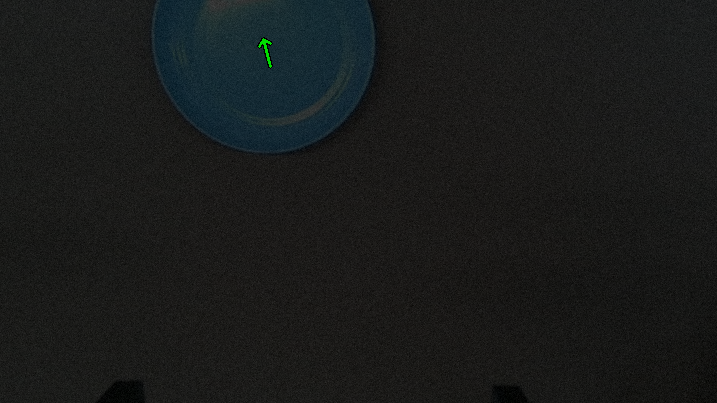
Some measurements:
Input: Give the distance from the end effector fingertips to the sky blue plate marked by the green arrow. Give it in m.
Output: 0.428
